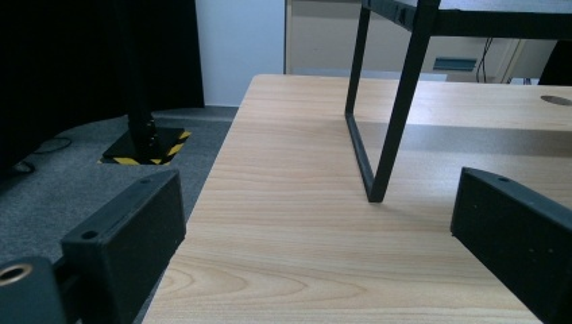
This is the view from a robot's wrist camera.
Prompt: Please compare the point at (363, 111) and the point at (184, 134) and say which is nearer to the camera. Reply in plain English.
Response: Of the point at (363, 111) and the point at (184, 134), the one in front from the camera's view is the point at (363, 111).

Prompt: So how far away from us is the point at (426, 118) in this picture? Reply in plain English.
Response: Looking through the camera, the point at (426, 118) is about 18.9 in away.

Prompt: So is the point at (38, 146) further from the camera than 35 in, would you say? Yes or no?
Response: Yes

Prompt: Give me the range from the camera to the point at (176, 269). Reply in plain English.
Response: The range from the camera to the point at (176, 269) is 8.6 in.

Prompt: Need the closer of the point at (166, 141) and the point at (167, 289) to the camera. Reply in plain English.
Response: In the comparison between the point at (166, 141) and the point at (167, 289), the closer to the camera is the point at (167, 289).

Prompt: Based on this photo, what's the distance between the point at (166, 141) and the point at (167, 289)? Reply in plain English.
Response: A string stretched from the point at (166, 141) to the point at (167, 289) would measure 65.2 in.

